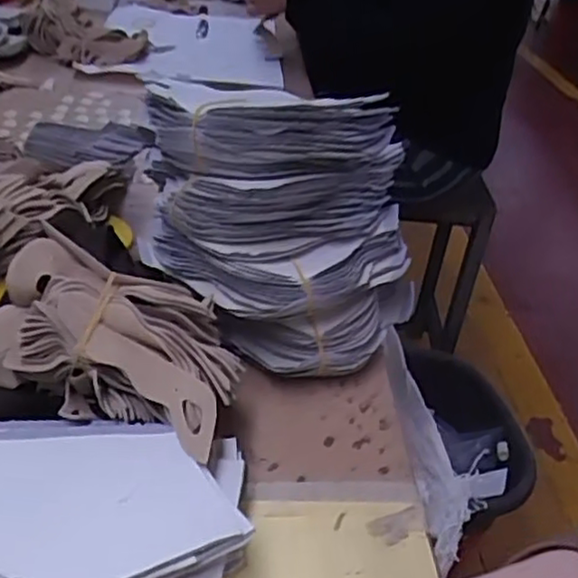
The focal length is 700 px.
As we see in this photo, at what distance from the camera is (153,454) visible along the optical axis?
33.7 centimetres

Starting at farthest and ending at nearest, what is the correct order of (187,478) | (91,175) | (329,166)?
(91,175), (329,166), (187,478)

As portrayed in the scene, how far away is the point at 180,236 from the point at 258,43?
0.948m

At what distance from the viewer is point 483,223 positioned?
1336mm

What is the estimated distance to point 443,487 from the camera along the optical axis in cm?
67.8

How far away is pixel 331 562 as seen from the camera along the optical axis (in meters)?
0.352

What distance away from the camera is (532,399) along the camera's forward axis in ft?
5.317

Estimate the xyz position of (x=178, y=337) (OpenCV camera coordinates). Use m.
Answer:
(-0.060, 0.026, 0.376)

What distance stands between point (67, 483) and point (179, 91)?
2.989ft

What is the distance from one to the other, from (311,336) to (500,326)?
1.491m

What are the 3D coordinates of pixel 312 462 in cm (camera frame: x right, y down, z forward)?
(1.4, 10.1, 40.5)

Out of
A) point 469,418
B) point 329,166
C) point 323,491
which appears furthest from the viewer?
point 469,418

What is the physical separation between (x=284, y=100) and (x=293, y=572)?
15.73 inches

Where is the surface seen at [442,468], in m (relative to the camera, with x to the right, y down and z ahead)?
(0.153, 0.179, 0.694)

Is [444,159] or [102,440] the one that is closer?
[102,440]

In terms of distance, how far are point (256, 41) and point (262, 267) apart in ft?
3.244

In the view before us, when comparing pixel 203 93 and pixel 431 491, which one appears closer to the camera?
pixel 431 491

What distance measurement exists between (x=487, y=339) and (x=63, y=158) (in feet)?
4.602

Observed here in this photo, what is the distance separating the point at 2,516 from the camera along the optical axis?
0.301 metres

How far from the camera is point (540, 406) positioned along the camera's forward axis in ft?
5.238

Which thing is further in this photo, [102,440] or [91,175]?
[91,175]

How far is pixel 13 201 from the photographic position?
1.417 ft

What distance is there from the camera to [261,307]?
0.414 m
